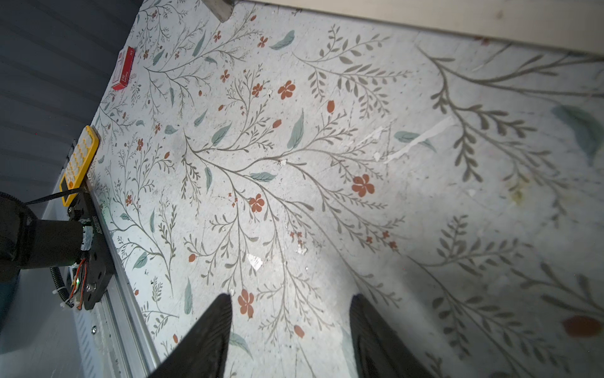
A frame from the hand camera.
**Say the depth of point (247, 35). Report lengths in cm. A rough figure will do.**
About 23cm.

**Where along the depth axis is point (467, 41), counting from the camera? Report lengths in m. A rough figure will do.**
About 0.12m.

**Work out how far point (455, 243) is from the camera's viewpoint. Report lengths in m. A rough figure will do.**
About 0.11m.

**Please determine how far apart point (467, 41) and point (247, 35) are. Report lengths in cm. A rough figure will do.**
About 20cm.

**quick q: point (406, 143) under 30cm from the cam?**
Yep.

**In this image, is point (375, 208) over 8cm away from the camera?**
Yep.

